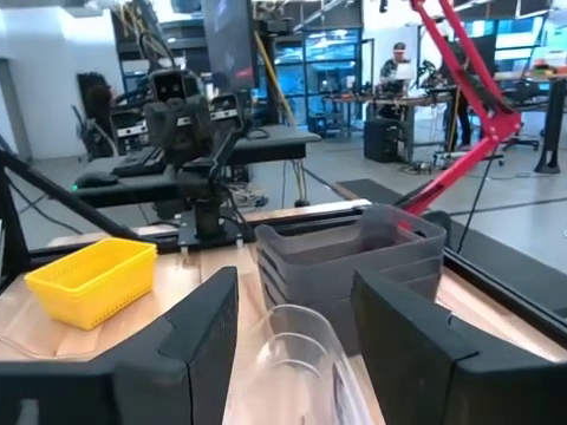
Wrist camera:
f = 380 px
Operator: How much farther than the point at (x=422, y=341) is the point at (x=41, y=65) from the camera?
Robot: 4359mm.
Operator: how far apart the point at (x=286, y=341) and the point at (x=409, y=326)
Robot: 365mm.
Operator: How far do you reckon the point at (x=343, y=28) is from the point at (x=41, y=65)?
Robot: 3719mm.
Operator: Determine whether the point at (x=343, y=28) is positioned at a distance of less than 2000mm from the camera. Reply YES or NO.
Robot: NO.
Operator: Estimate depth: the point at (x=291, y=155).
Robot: 1213mm.
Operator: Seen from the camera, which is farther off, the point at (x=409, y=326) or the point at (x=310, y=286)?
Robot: The point at (x=310, y=286).
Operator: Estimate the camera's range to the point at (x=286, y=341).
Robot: 419mm.
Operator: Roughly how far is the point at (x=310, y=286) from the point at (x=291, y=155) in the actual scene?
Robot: 861mm.
